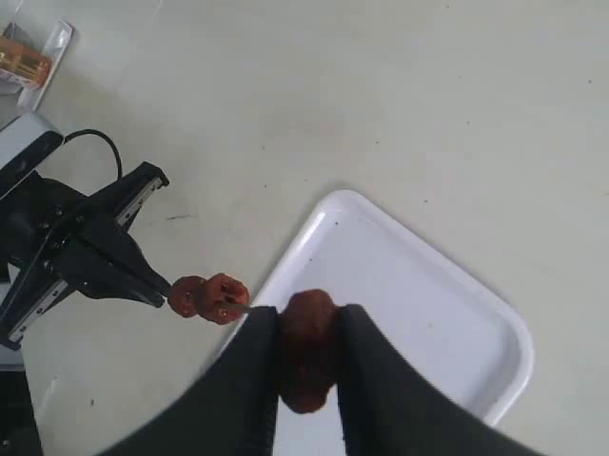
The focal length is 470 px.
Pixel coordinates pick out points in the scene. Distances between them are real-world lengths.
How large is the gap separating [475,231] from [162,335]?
335 millimetres

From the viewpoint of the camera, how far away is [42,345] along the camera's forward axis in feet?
2.23

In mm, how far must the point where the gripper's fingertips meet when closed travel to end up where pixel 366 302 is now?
215

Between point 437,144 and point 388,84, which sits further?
point 388,84

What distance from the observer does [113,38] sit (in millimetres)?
842

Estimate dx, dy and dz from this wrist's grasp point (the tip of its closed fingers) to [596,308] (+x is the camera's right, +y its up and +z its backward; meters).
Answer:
(0.148, -0.017, -0.121)

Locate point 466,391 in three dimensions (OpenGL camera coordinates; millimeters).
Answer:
(93, -104, -268)

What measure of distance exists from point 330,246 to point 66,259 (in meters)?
0.18

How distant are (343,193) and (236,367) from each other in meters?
0.29

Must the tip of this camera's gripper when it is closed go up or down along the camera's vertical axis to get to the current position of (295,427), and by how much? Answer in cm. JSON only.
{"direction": "down", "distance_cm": 12.3}

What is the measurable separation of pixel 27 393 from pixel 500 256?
0.68 metres

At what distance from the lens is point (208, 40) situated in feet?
1.96

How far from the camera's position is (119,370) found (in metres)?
0.52

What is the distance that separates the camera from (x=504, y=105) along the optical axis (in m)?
0.31

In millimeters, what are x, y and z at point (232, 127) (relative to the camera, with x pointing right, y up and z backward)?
(-76, 88, -503)

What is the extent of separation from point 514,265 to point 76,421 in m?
0.52

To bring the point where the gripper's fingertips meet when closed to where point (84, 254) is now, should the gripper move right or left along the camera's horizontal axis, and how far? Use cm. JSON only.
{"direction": "left", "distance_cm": 13.9}

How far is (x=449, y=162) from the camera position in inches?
12.72

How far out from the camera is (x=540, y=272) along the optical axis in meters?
0.26

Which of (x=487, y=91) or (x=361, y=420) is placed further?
(x=487, y=91)

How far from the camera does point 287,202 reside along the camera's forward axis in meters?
0.41

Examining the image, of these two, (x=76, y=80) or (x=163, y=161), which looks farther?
(x=76, y=80)

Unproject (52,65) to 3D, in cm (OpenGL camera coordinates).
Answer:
(-54.8, 31.6, -103.6)

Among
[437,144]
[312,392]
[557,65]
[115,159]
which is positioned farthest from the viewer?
[115,159]

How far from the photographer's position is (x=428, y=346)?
29.0cm

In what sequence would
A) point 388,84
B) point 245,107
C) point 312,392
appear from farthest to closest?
point 245,107 → point 388,84 → point 312,392

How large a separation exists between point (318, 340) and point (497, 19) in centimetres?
31.1
